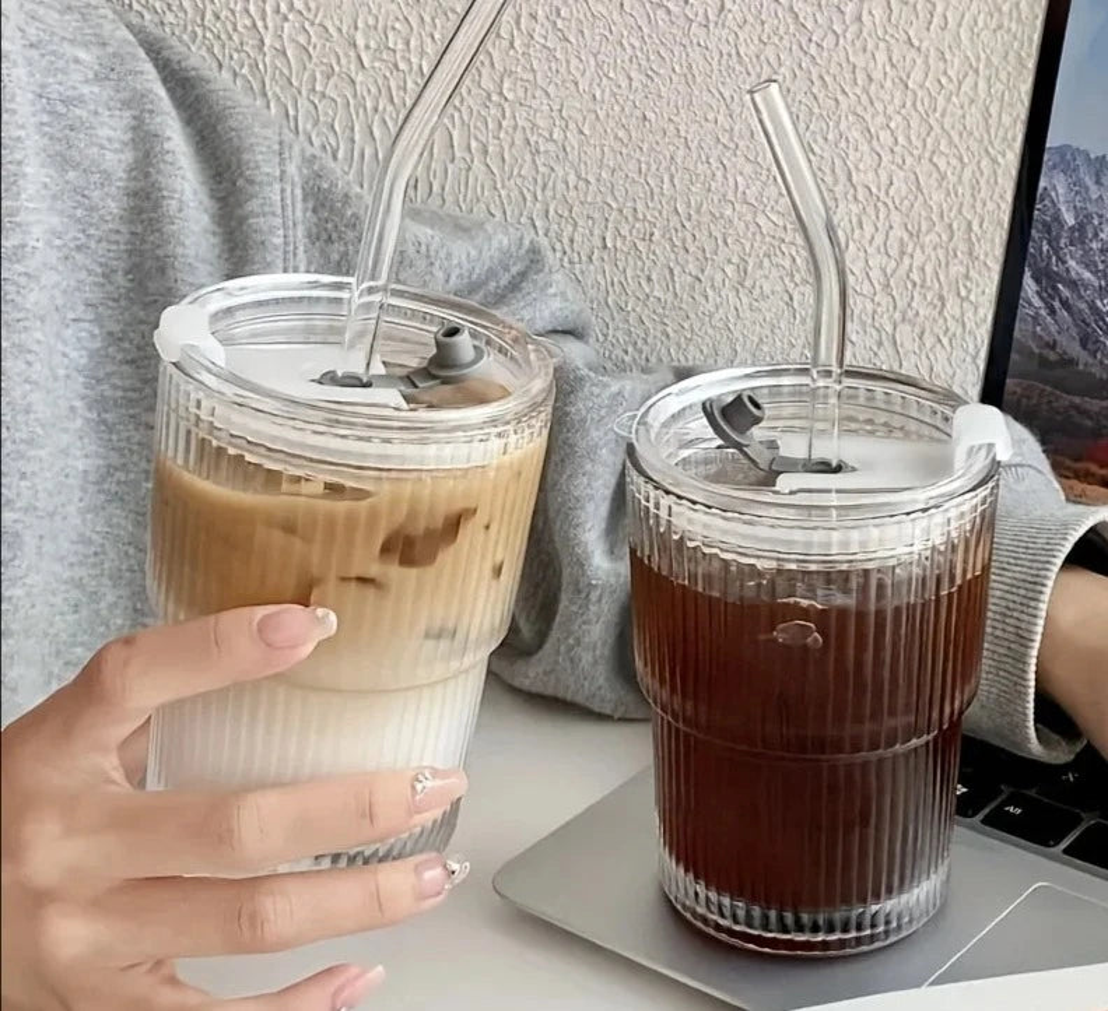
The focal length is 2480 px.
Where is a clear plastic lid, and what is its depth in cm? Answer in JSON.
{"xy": [343, 422], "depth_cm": 52.2}
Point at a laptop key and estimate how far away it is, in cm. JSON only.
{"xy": [1033, 818], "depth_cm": 63.1}
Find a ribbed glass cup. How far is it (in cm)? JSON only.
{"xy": [342, 544], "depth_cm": 53.1}
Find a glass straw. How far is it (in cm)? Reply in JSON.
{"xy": [819, 257], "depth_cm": 57.0}
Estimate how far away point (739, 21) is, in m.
0.72
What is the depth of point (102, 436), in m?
0.65
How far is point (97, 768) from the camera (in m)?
0.52
